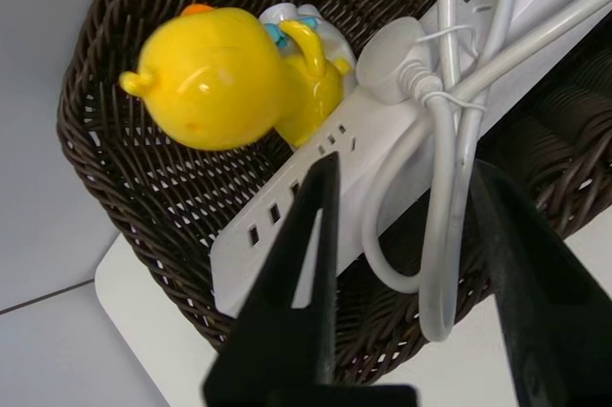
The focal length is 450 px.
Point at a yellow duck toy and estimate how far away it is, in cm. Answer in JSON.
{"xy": [222, 78], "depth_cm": 15.7}
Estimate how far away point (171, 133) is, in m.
0.17
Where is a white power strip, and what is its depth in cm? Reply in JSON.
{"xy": [374, 130], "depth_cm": 16.7}
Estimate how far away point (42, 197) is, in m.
0.28
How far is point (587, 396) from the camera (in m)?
0.07
